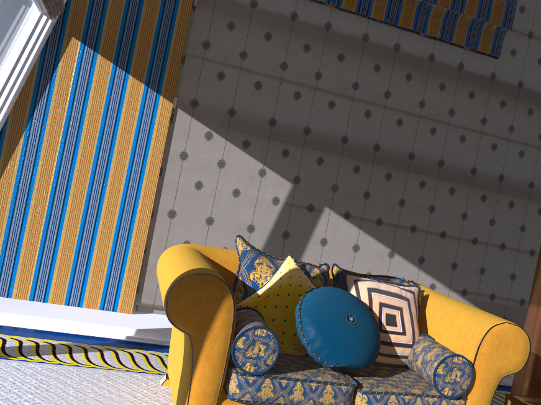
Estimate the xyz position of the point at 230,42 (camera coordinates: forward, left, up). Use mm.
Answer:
(4450, 321, 1294)

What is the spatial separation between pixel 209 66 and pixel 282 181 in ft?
3.65

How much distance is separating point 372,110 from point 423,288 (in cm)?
188

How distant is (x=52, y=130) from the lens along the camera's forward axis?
4.11 m

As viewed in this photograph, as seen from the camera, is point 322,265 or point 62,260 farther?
point 62,260

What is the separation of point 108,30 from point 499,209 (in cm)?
380

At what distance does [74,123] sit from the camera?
4149 millimetres

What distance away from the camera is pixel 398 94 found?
486cm

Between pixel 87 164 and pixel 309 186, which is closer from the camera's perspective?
pixel 87 164

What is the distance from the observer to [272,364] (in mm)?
2420

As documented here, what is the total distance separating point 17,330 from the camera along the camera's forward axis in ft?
12.2

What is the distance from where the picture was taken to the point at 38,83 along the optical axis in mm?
4067

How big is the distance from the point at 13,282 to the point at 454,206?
12.4 ft

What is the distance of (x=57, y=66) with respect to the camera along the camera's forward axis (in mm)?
4092

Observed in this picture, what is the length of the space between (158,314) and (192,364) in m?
2.23

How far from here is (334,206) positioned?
15.6 ft

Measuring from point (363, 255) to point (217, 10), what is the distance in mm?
2402

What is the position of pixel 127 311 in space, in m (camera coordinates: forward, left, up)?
(4.33, 1.12, -0.86)

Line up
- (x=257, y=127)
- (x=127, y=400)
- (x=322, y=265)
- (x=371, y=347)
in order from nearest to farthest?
(x=371, y=347), (x=127, y=400), (x=322, y=265), (x=257, y=127)

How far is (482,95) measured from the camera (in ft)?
16.7

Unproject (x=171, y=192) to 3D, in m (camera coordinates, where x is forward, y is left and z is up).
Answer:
(4.39, 0.79, 0.08)

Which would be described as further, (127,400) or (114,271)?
(114,271)

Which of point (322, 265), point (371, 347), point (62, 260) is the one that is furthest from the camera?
point (62, 260)
